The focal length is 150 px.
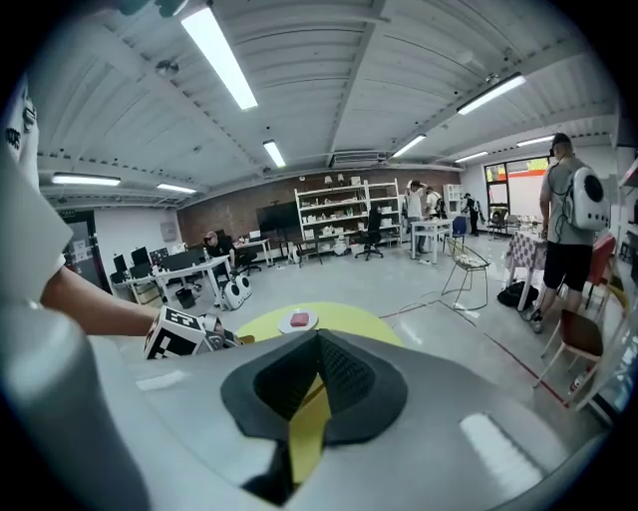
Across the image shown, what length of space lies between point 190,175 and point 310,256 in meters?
3.941

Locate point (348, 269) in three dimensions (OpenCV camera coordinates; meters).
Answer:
(0.584, 0.248, 2.996)

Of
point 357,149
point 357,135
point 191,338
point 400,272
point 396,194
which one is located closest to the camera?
point 191,338

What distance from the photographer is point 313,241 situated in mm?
3752

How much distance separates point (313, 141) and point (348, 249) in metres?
2.923

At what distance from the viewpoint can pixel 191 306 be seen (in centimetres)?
226.4

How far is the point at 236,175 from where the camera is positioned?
3.753m

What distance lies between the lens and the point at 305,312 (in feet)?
1.882

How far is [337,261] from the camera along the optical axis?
3.610m

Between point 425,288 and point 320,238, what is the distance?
3.037 m

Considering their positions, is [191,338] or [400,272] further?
[400,272]

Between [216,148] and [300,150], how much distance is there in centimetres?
189.3

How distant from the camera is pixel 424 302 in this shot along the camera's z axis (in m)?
1.544

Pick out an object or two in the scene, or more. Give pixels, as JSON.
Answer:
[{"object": "ceiling lights", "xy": [224, 55]}]

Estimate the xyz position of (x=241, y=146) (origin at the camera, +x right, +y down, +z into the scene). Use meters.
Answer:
(-1.566, -2.248, 2.428)

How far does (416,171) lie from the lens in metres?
4.219

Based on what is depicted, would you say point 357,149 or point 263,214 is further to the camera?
point 263,214

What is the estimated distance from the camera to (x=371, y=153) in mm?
3542
